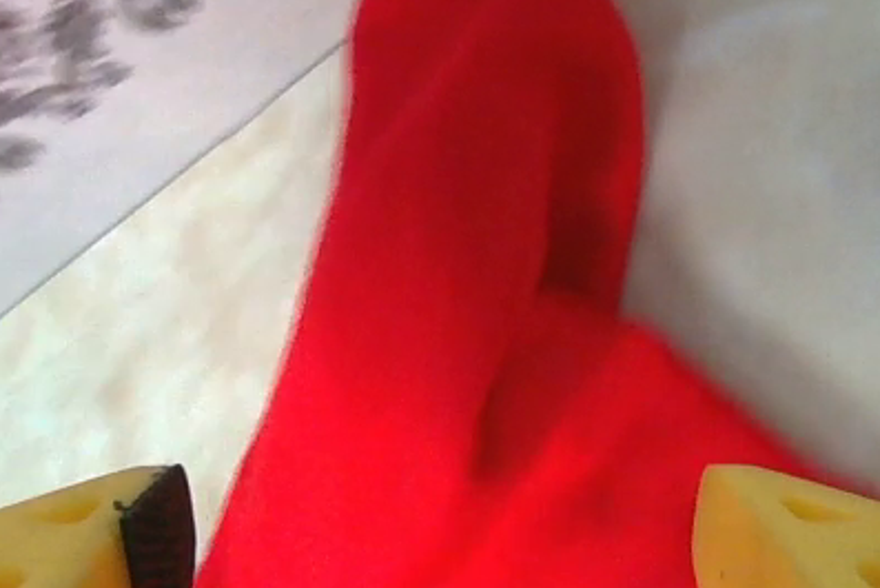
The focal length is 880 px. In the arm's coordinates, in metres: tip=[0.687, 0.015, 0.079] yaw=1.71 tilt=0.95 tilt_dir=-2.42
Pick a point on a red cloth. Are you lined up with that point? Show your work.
Red cloth: pixel (459, 524)
Where the gripper would land if lowered straight down: (647, 489)
Error right in the picture ≈ -0.028 m
Error up in the picture ≈ -0.005 m
Picture right, in the arm's axes = (cos(yaw), sin(yaw)) = (cos(1.71), sin(1.71)) = (-0.139, 0.990)
Picture up, in the arm's axes = (-sin(yaw), cos(yaw)) = (-0.990, -0.139)
Move = error right × picture right + error up × picture up = -0.028 × (-0.139, 0.990) + (-0.005) × (-0.990, -0.139) = (0.009, -0.027) m
New position = tip + move = (0.687, 0.015) + (0.009, -0.027) = (0.696, -0.012) m
Length of the move = √(0.009² + (-0.027)²) = 0.028 m
Lined up (within 0.02 m)? 0.028 ≥ 0.02, so no
